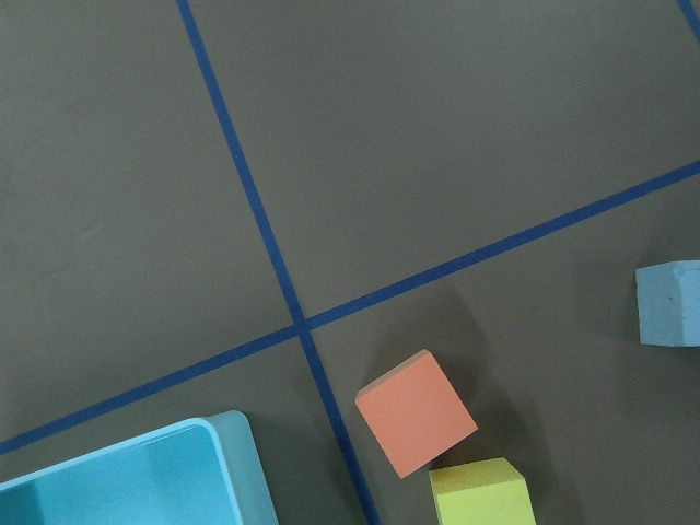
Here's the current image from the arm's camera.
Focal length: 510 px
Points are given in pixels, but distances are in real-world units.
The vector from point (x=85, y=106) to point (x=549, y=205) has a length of 41.4 cm.
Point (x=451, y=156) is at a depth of 43.0 cm.
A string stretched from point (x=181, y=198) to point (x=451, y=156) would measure 23.5 cm.
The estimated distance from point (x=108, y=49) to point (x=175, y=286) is 22.7 cm.
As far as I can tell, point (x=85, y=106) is 45.4 cm from the camera.
